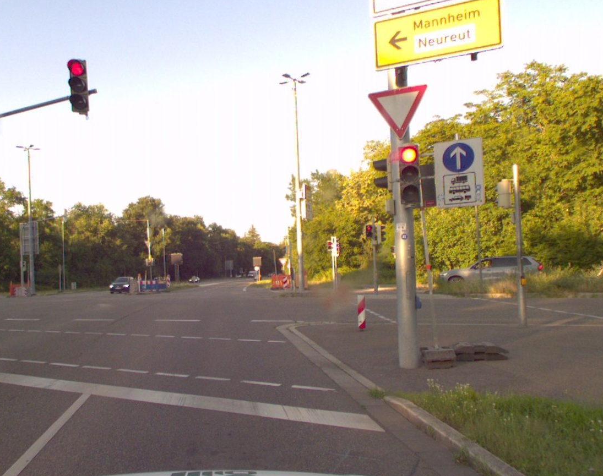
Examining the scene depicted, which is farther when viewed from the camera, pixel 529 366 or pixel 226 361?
pixel 226 361

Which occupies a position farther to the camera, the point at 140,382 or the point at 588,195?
the point at 588,195

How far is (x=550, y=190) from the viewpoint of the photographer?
45.5 metres

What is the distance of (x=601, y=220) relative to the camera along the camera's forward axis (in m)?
41.6

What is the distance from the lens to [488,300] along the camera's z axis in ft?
64.4

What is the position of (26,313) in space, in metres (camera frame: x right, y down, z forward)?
(-10.94, 2.96, 19.42)

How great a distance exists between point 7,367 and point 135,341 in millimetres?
3206

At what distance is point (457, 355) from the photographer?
846 cm

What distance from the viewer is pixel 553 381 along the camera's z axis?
692 centimetres

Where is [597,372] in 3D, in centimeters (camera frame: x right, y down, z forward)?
(362, 170, 745)

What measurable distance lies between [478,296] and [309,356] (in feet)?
44.5

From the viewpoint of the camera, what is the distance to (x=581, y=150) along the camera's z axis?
1945 inches

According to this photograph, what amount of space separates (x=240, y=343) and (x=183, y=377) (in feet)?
10.9

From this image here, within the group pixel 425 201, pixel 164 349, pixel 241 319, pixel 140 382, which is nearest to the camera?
pixel 140 382

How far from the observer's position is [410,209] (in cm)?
826

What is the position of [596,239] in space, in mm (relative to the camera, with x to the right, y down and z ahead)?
(19557, 268, 40961)

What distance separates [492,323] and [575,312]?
3299 millimetres

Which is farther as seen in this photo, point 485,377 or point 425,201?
point 425,201

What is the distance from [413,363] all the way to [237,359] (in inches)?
108

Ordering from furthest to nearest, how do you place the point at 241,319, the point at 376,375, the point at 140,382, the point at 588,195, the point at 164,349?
the point at 588,195
the point at 241,319
the point at 164,349
the point at 376,375
the point at 140,382

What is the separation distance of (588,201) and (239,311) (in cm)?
3977

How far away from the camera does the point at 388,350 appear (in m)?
9.62

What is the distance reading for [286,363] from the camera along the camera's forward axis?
8.44 meters
